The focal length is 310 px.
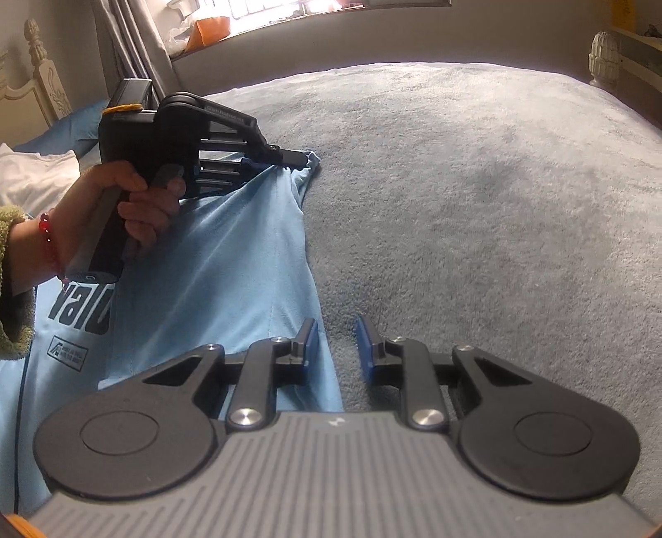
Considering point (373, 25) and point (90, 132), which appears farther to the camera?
point (373, 25)

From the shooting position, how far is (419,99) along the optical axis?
13.43 inches

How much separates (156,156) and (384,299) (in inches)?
7.42

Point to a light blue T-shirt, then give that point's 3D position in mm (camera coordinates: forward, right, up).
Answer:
(215, 265), at (175, -73, -3)

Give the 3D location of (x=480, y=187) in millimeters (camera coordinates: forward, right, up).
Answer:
(201, 103, 52)

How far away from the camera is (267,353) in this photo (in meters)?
0.09

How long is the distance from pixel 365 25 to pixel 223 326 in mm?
1283

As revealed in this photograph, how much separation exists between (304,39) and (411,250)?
1.29m

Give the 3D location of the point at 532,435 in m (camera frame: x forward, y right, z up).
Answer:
(0.043, 0.037, -0.034)

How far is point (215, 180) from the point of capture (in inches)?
9.34

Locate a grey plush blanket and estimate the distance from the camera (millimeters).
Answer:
(475, 186), 203 millimeters

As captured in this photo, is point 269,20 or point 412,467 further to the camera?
point 269,20

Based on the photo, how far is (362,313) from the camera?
0.15 metres

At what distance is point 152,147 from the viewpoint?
18.4 cm

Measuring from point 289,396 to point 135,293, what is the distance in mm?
138

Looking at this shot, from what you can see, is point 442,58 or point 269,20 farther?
point 269,20

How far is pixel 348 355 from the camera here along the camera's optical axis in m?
0.13

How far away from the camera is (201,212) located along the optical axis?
229 millimetres

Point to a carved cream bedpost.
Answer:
(39, 70)

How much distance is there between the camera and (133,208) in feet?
0.59

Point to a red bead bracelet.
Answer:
[48, 238]
